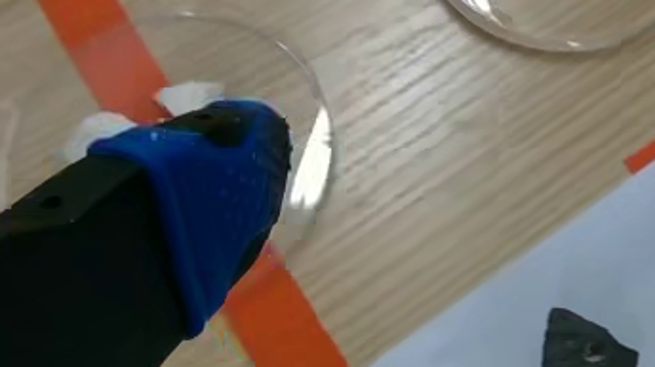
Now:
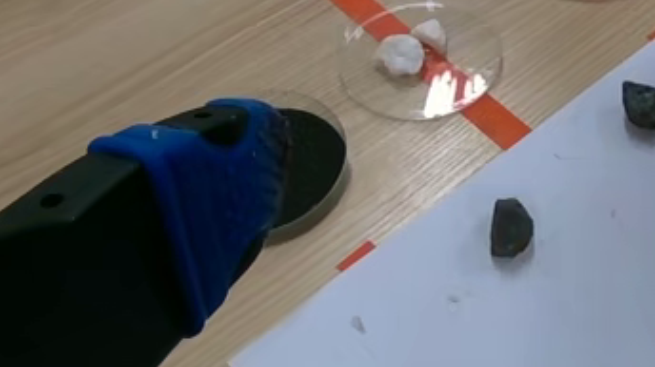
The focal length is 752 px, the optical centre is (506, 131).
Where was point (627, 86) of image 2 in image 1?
[554, 330]
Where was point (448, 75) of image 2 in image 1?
hidden
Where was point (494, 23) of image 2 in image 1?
[335, 85]
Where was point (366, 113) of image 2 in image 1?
hidden
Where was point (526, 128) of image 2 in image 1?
out of view
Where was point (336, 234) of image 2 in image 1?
out of view
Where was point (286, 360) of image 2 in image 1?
out of view
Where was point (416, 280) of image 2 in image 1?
out of view
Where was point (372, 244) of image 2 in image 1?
out of view
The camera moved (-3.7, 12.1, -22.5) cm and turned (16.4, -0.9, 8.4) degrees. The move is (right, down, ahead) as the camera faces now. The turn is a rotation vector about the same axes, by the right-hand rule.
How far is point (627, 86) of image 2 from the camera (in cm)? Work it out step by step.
Same point in image 1: (554, 330)
Lens distortion: small
Corrected for the turn = (554, 330) rotated by (-16.4, 0.9, -8.4) degrees = (622, 575)
Parallax in y = 575 - 86 = 489 px
Pixels from centre = 575 - 131 = 444 px
Depth = (focal length · move down - pixels from centre · move ahead) / parallax = (752 · 12.1 - 444 · (-22.5)) / 489 = (9099.2 - (-9990)) / 489 = 19089.2 / 489 = 39.0 cm
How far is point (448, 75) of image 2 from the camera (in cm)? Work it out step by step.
Same point in image 1: hidden, so can't triangulate
Depth ≈ 41.7 cm
